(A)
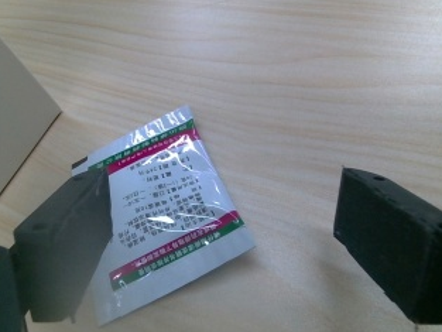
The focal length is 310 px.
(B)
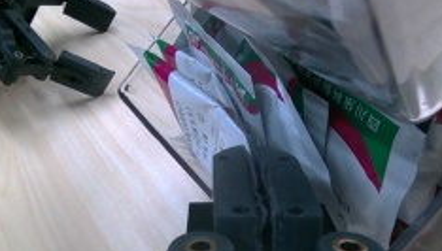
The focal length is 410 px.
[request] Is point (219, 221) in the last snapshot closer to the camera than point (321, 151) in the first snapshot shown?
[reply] Yes
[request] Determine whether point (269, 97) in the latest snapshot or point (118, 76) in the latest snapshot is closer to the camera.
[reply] point (269, 97) in the latest snapshot
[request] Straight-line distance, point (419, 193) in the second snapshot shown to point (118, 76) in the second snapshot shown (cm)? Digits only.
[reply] 26.1
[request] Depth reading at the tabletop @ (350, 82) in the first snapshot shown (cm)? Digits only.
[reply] 16.1
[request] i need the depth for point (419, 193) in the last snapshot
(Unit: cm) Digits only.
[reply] 10.6
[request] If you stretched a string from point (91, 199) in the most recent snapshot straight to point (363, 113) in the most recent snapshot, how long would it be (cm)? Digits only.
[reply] 17.7
